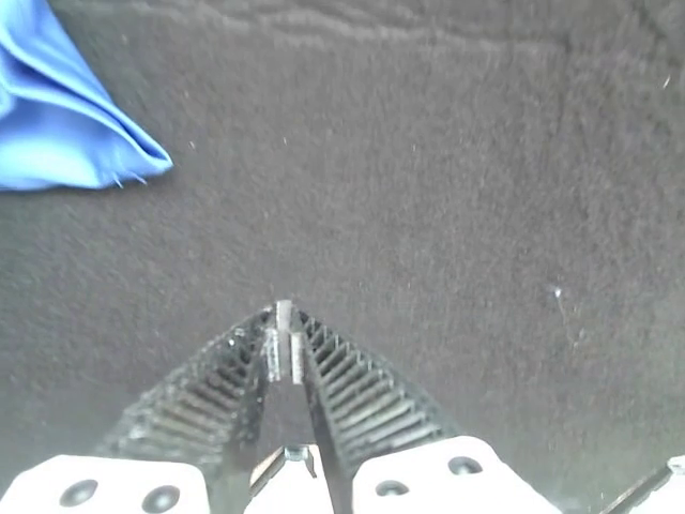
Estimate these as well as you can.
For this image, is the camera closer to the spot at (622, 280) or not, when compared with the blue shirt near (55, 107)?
no
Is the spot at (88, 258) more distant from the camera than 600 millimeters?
no
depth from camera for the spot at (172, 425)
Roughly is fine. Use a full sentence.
Looking through the camera, the spot at (172, 425) is about 86 millimeters away.
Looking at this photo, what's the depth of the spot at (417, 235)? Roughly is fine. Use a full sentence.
From where the picture was taken, the spot at (417, 235) is about 225 millimeters away.
